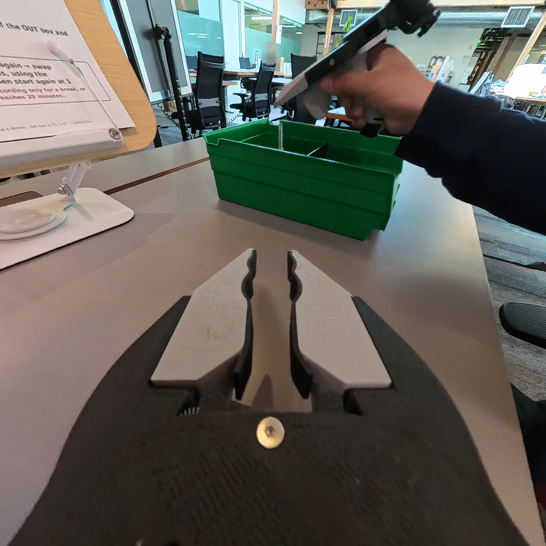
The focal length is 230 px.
Q1. What distance separates the spot at pixel (15, 459) from the spot at pixel (144, 316)?
A: 11.3 cm B: 5.3 cm
A1. A

Q2. Is the spot at pixel (337, 293) set back farther from the camera than the spot at pixel (75, 364)?
A: Yes B: No
A2. B

Q3. Find the depth of the spot at pixel (496, 24).
A: 311.1 cm B: 200.0 cm C: 484.0 cm D: 753.0 cm
A3. C

Q4. Which lies at a shorter distance from the camera: the spot at pixel (134, 60) or the spot at pixel (144, 316)?
A: the spot at pixel (144, 316) B: the spot at pixel (134, 60)
A4. A

